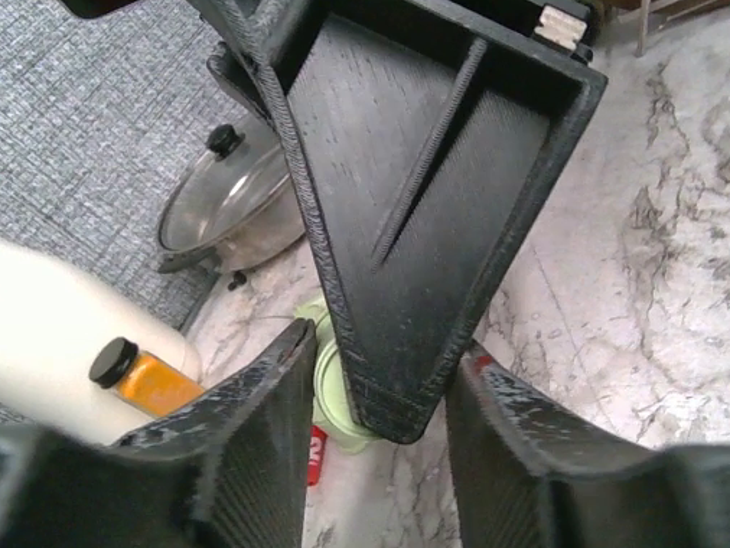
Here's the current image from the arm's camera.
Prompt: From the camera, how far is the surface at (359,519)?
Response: 35.5cm from the camera.

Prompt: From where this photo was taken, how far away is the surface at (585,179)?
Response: 42.0cm, roughly.

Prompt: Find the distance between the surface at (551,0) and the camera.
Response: Its depth is about 11.2cm.

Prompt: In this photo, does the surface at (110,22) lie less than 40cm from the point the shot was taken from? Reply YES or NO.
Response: NO

